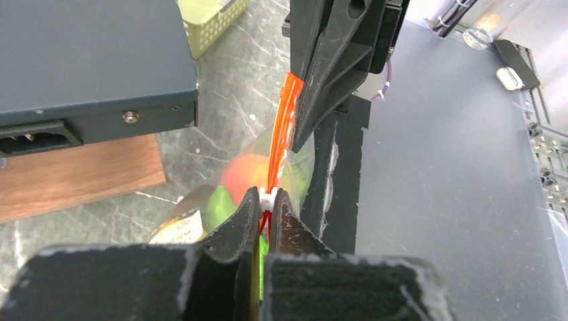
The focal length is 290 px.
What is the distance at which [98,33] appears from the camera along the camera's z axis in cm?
12.1

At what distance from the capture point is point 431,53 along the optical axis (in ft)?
2.190

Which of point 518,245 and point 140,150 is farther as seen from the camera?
point 518,245

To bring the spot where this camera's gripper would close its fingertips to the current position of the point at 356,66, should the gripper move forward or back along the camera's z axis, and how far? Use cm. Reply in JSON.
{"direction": "forward", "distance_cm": 4.2}

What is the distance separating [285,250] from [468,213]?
53.0 centimetres

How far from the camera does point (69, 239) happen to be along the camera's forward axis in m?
0.339

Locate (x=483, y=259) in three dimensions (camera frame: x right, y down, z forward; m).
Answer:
(0.324, 0.157, 0.462)

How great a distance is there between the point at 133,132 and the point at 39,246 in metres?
0.296

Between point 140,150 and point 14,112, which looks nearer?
point 14,112

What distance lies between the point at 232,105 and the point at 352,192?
0.782ft

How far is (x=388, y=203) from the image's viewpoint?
46.2 centimetres

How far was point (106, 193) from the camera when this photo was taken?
0.360 metres

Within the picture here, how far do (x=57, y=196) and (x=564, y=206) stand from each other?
0.847 meters

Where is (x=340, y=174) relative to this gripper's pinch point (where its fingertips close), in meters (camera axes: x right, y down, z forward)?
(0.097, 0.003, 0.312)

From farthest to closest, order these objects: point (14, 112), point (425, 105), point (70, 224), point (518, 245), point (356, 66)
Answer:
point (425, 105)
point (518, 245)
point (70, 224)
point (356, 66)
point (14, 112)

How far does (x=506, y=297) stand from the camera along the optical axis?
0.442 meters

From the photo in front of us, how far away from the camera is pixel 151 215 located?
14.67 inches

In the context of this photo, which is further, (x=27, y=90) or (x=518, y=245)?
(x=518, y=245)

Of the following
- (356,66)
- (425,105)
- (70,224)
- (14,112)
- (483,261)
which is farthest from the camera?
(425,105)

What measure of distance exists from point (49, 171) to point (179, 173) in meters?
0.153

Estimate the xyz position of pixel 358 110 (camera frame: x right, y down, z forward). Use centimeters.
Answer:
(13.7, -9.5, 53.1)

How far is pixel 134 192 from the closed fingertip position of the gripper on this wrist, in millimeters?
300

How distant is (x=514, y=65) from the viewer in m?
0.712

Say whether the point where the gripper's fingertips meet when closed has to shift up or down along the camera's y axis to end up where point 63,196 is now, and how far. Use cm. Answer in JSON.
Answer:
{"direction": "down", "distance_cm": 2.5}

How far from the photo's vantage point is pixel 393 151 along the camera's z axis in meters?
0.510

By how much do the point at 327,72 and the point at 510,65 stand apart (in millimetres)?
797

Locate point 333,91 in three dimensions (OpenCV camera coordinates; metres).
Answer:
(0.033, -0.046, 0.186)
